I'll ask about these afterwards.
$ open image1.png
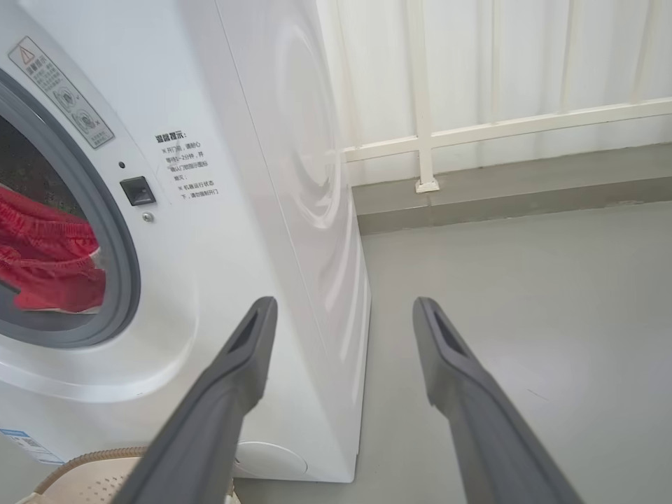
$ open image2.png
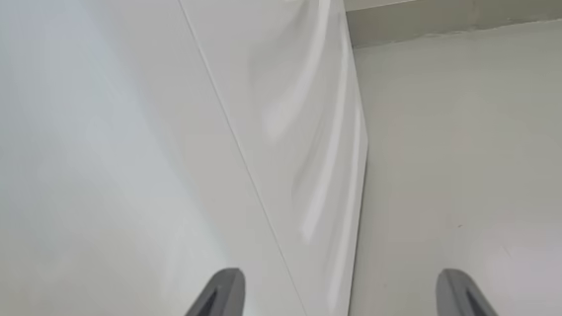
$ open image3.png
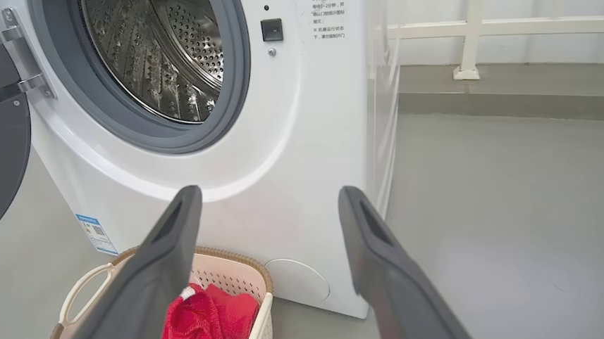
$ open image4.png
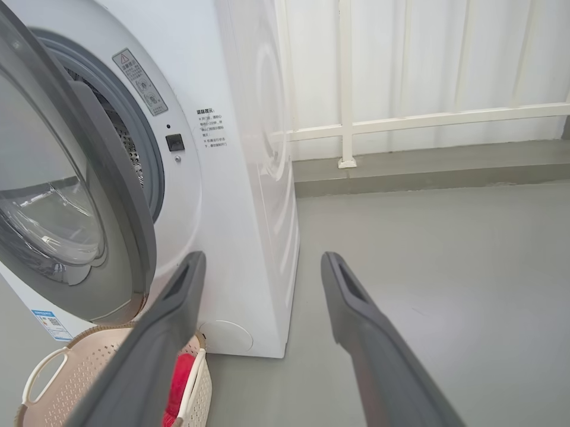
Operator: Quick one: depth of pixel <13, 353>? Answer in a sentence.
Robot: In this image, the depth of pixel <13, 353> is roughly 66.2 centimeters.
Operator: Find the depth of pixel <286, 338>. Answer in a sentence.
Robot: From the lens, pixel <286, 338> is about 59.3 centimeters away.
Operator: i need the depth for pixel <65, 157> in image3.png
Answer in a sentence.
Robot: From the lens, pixel <65, 157> in image3.png is about 56.1 centimeters away.
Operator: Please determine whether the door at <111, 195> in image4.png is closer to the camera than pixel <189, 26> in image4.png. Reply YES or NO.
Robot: YES
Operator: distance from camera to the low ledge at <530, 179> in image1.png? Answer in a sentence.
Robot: From where the picture was taken, the low ledge at <530, 179> in image1.png is about 107.2 centimeters away.
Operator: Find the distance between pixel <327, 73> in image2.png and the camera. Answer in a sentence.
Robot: Seen from the camera, pixel <327, 73> in image2.png lies at a depth of 49.1 centimeters.
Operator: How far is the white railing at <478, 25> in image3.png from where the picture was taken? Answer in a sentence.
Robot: The white railing at <478, 25> in image3.png is at a depth of 111.4 centimeters.
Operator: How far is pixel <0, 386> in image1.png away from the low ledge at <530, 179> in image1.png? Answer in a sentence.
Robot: As the crow flies, pixel <0, 386> in image1.png to the low ledge at <530, 179> in image1.png is 129.9 centimeters.
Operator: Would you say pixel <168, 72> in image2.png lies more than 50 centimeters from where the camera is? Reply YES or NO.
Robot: NO
